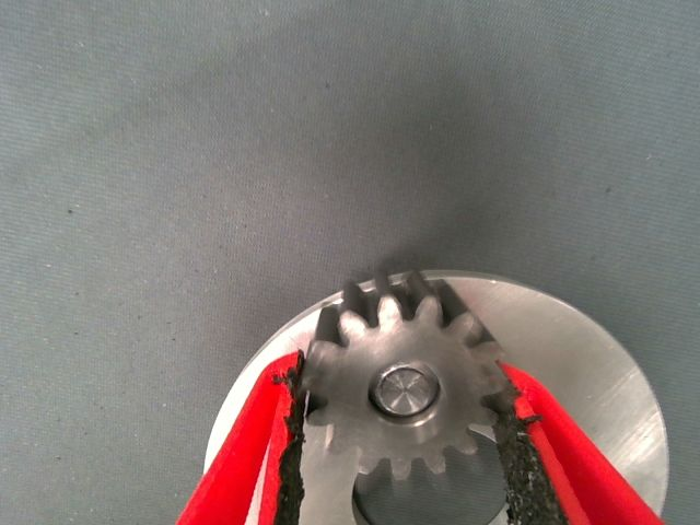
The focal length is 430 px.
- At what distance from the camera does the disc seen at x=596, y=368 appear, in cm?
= 11.4
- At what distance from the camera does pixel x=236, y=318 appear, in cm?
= 11.8
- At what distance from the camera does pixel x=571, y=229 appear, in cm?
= 11.5
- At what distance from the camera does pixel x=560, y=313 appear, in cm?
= 10.8
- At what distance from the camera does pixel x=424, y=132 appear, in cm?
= 10.7
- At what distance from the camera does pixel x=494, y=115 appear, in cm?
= 10.7
